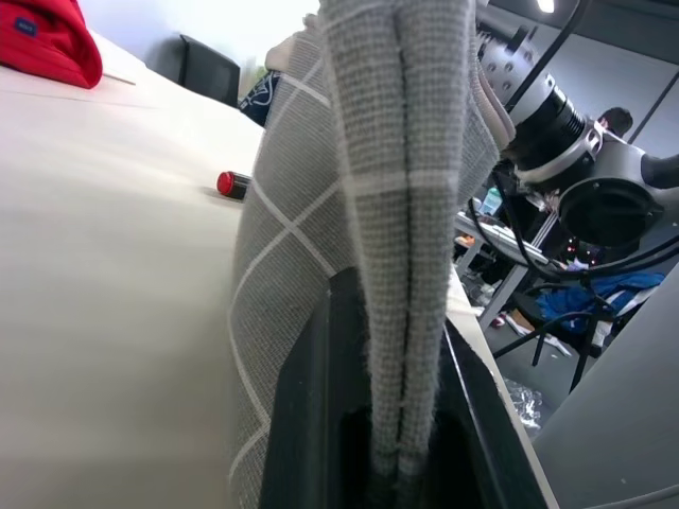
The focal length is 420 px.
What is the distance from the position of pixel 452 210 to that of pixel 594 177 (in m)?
0.29

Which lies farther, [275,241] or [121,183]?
[121,183]

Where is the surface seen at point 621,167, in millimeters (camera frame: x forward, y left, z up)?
(293, -201, 64)

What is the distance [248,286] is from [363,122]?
66 millimetres

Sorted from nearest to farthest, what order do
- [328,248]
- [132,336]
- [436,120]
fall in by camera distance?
[436,120] → [328,248] → [132,336]

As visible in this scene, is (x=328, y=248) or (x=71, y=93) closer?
(x=328, y=248)

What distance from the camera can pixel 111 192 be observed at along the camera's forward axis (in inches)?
10.22

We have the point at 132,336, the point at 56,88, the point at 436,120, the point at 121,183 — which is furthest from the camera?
the point at 56,88

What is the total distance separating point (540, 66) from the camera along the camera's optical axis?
251 mm

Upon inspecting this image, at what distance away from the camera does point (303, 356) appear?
6.8 cm

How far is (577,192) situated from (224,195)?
0.27 meters

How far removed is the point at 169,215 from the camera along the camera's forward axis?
27.0cm

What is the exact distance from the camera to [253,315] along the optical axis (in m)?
0.11

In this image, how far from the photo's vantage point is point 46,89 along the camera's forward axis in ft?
1.23

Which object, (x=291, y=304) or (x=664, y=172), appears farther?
(x=664, y=172)

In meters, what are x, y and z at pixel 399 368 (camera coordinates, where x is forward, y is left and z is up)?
(0.058, -0.008, -0.016)

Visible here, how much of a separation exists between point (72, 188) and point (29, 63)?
9.36 inches

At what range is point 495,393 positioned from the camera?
66mm

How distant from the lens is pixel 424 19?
0.185ft

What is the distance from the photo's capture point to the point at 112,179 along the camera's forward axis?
10.84 inches

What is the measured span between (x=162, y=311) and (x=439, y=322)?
0.15m

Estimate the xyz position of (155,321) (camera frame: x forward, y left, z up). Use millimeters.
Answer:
(174, 76, -27)

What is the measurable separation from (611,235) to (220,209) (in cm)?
29.3
